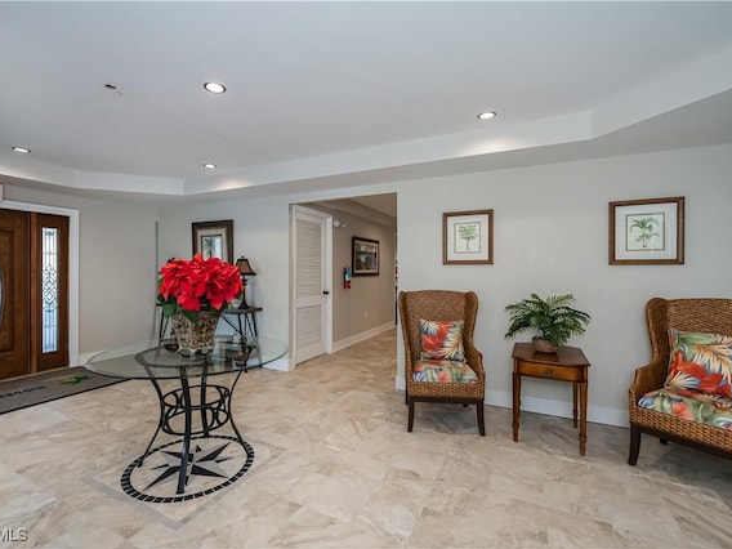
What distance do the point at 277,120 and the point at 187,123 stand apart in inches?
27.5

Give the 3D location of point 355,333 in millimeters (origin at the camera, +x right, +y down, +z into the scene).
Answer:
(-200, 1010, 6425)

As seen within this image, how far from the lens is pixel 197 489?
212cm

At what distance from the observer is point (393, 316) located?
820 centimetres

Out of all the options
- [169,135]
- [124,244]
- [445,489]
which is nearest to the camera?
[445,489]

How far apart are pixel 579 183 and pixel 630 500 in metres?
2.34

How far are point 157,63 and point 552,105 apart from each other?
2483 mm

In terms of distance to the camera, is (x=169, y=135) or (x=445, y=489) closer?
(x=445, y=489)

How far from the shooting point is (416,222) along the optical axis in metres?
3.88

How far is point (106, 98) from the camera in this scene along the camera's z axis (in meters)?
2.39

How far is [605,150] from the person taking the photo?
2973 millimetres

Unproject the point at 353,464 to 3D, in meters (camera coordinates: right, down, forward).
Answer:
(-0.08, 1.24, 2.43)

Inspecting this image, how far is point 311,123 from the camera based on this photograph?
2864 mm

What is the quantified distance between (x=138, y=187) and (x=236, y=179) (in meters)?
1.27

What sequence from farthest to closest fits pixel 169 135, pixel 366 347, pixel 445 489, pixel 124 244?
pixel 366 347, pixel 124 244, pixel 169 135, pixel 445 489

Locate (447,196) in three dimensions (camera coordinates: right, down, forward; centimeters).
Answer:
(80, -77, 375)

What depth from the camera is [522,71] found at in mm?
2182

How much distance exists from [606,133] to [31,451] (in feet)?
14.9

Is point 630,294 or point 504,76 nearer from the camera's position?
point 504,76

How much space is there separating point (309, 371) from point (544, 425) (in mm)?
2644

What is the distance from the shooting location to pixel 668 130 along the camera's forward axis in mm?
2581

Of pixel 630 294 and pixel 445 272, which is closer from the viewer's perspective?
pixel 630 294

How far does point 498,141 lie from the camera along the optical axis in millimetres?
3001
